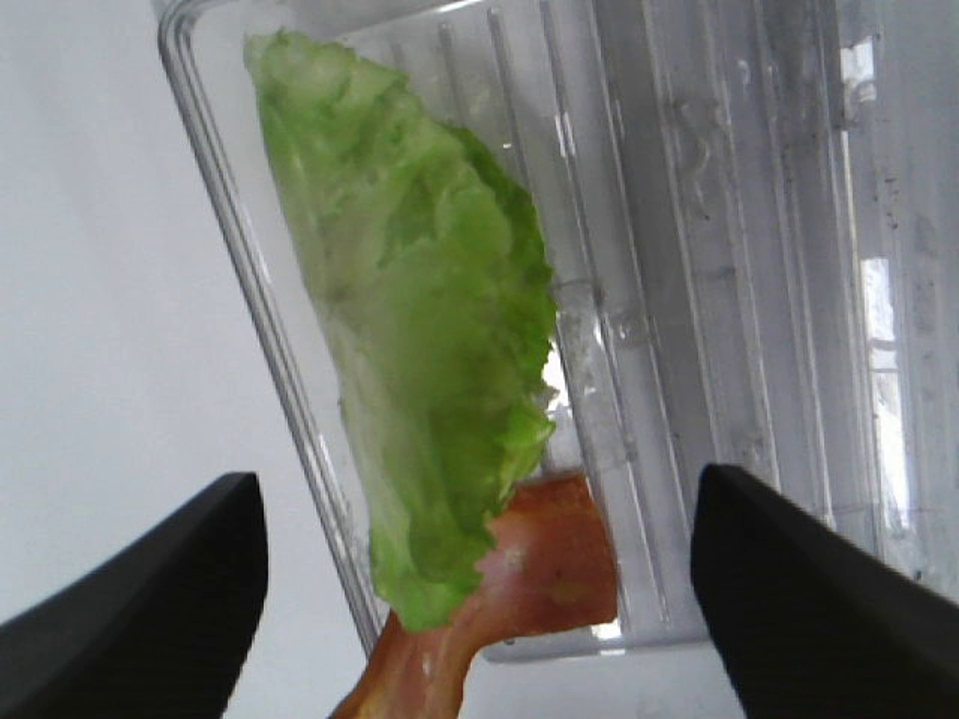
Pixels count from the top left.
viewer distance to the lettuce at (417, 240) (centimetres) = 11.9
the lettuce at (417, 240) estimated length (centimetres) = 8.4
